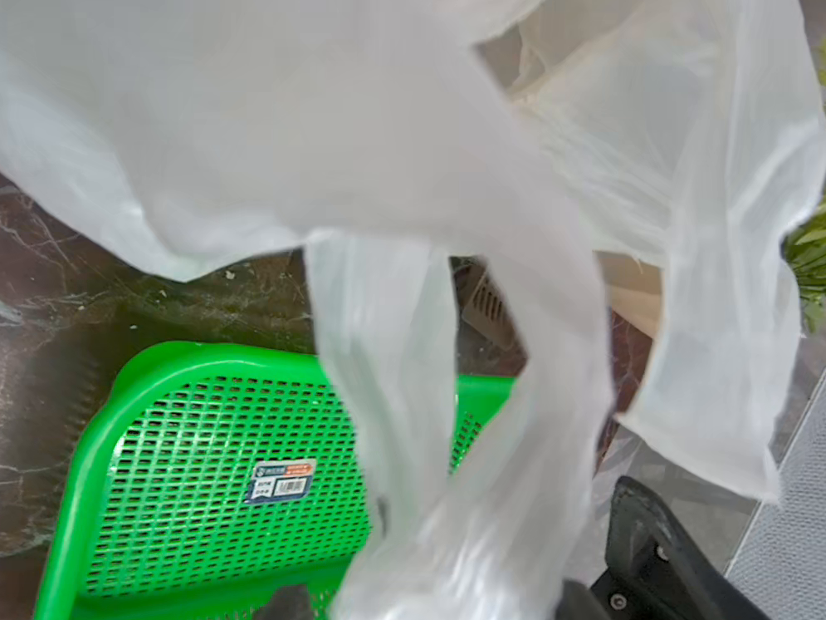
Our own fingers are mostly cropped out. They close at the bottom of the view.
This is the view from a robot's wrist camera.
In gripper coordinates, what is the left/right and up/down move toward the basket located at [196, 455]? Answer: 6.5 inches to the left; 7.2 inches down
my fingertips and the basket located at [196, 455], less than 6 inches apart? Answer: no
